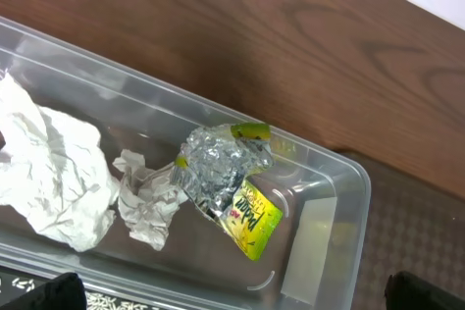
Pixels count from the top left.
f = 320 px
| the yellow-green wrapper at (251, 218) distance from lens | 11.7 in |
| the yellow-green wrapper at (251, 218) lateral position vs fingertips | 0.7 in to the right |
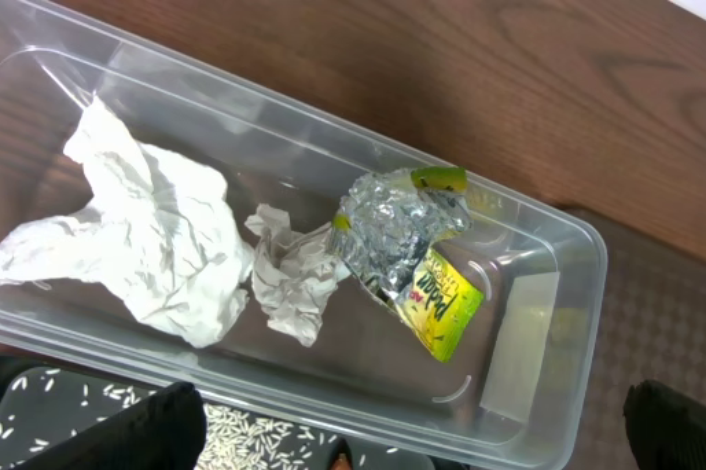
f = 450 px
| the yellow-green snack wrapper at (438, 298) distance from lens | 11.6 in |
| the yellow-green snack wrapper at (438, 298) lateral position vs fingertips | 0.7 in to the right |
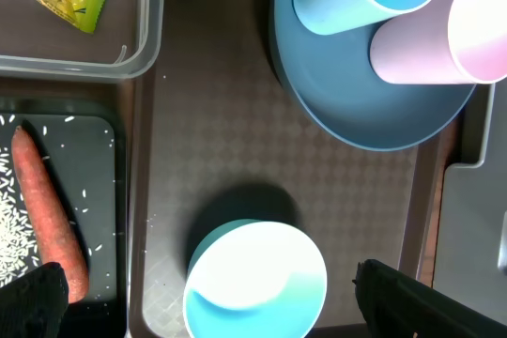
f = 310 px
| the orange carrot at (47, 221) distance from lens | 8.5 in |
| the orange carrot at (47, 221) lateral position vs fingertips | 4.5 in to the left |
